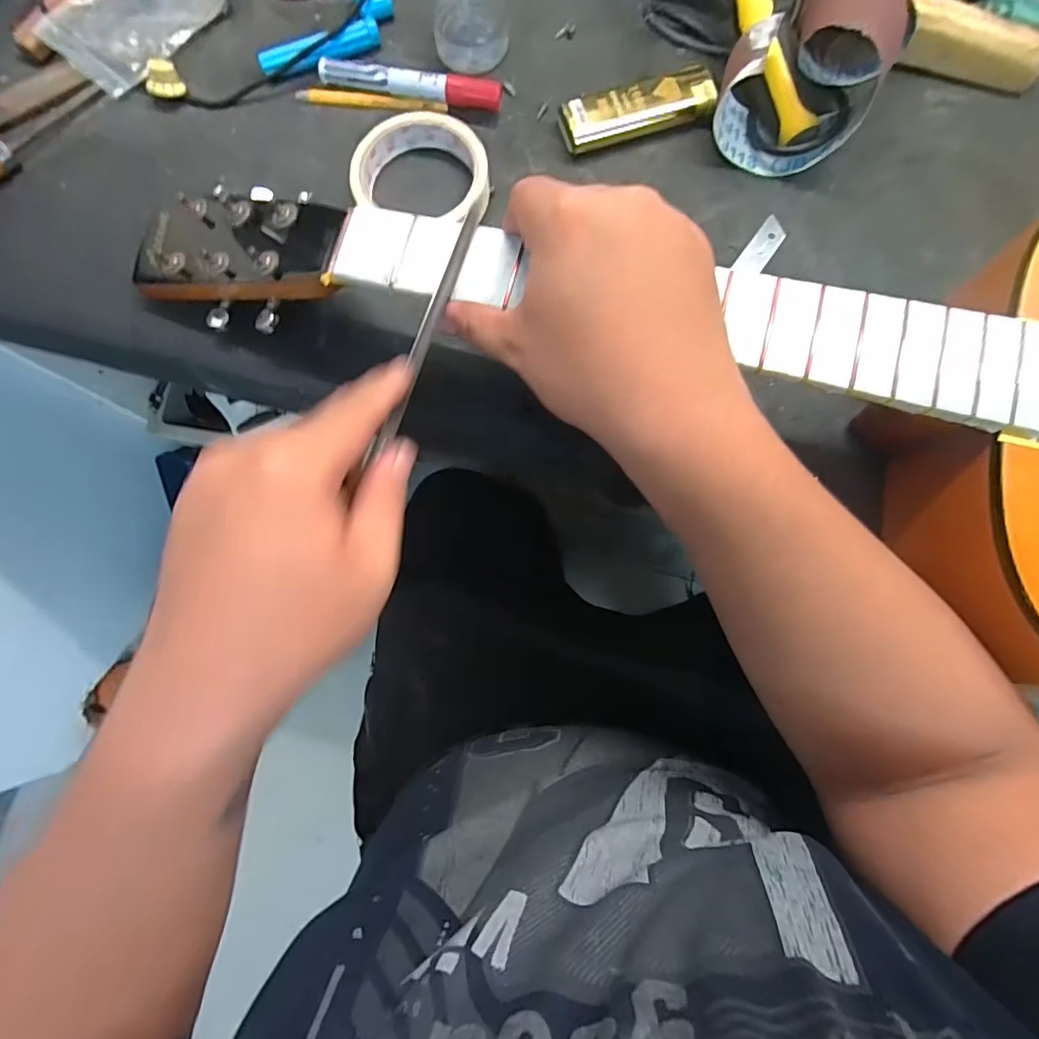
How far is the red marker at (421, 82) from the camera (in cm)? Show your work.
Edge pixels: (317, 72), (501, 97)
Physical size across the view ≈ 13.4 cm
Size in the image = √((501 − 317)² + (97 − 72)²) = 186 px
Focal length ≈ 510 px
Distance = focal length × physical size / size in the image = 510 × 13.4 / 186 = 36.7 cm
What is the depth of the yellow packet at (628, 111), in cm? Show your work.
Edge pixels: (561, 132), (717, 90)
Physical size across the view ≈ 11.6 cm
Size in the image = √((717 − 561)² + (132 − 90)²) = 162 px
Distance = focal length × physical size / size in the image = 510 × 11.6 / 162 = 36.5 cm
